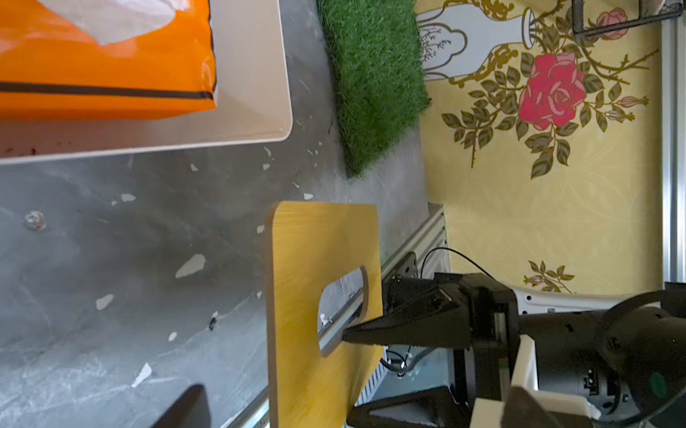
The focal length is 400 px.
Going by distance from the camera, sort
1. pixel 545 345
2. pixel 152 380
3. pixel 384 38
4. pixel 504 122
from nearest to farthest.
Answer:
pixel 545 345 < pixel 152 380 < pixel 384 38 < pixel 504 122

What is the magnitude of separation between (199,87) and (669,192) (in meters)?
0.738

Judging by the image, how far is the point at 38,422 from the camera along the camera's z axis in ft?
0.706

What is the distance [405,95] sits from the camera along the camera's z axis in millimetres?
632

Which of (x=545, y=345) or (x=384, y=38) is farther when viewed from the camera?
(x=384, y=38)

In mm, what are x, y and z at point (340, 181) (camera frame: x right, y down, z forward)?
(-2, -39, 480)

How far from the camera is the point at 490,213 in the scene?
0.798m

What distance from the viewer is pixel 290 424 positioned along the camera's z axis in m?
0.179

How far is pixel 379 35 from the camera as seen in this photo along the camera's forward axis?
21.59 inches

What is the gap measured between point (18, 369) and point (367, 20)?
487mm

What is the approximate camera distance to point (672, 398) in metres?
0.182

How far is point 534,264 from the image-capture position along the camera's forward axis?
786mm

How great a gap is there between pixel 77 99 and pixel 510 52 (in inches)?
28.57

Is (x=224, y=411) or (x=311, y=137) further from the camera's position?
(x=311, y=137)

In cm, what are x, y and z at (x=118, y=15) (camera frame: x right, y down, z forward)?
(-8.5, -7.1, 14.7)

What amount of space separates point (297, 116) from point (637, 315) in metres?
0.315

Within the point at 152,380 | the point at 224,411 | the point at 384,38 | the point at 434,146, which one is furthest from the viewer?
the point at 434,146

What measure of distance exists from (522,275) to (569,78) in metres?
0.363

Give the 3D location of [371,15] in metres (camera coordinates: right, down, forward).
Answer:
(0.040, -0.257, 0.526)

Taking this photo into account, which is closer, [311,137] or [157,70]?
[157,70]

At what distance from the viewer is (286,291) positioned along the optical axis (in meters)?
0.172

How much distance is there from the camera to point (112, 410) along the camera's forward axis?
247mm

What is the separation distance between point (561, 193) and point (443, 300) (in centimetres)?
59.8
